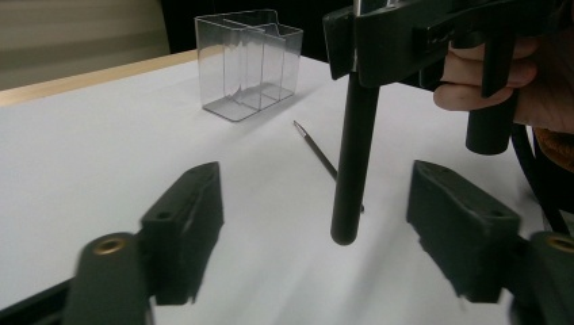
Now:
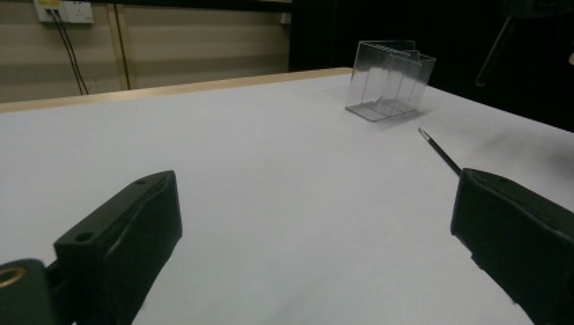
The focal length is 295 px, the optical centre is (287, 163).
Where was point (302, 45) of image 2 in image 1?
[179, 18]
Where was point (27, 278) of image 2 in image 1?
on the gripper
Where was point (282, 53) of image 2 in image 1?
[163, 29]
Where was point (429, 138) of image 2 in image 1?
[306, 134]
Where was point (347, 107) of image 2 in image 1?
[204, 106]
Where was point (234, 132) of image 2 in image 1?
[5, 182]
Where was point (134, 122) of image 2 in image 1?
out of view
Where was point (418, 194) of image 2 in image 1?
[286, 232]
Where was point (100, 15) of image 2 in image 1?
out of view
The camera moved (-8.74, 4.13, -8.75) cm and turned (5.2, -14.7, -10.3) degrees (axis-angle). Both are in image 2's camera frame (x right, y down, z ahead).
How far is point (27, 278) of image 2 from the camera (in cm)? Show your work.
In image 1: it moves with the camera, so can't triangulate
Estimated depth ≈ 5.2 cm
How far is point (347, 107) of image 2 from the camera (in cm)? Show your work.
In image 1: (204, 106)
Lens distortion: small
With the camera's turn undone = (204, 106) rotated by (-5.2, 14.7, 10.3) degrees = (291, 128)
Shift in x = 291 - 347 = -56 px
Pixels from centre = 291 - 287 = 4 px
Depth = (focal length · move right - pixels from centre · move ahead) / shift = (295 · (-8.74) - 4 · (-8.75)) / (-56) = (-2578.3 - (-35)) / (-56) = -2543.3 / (-56) = 45.4 cm
